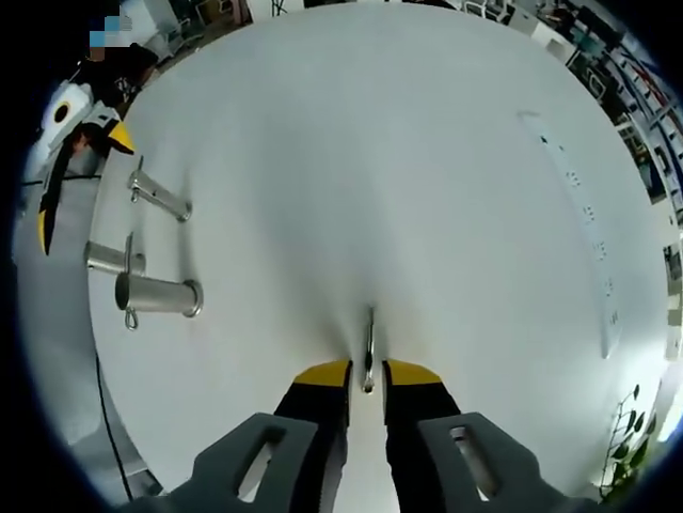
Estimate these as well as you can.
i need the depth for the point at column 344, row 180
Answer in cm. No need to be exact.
roughly 14 cm

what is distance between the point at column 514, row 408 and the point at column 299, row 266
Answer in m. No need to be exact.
roughly 0.19 m

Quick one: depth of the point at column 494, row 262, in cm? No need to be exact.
roughly 13 cm

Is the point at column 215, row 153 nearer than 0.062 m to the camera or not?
no

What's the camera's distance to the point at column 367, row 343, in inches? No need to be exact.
roughly 5 in

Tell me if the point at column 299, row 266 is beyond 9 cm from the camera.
yes

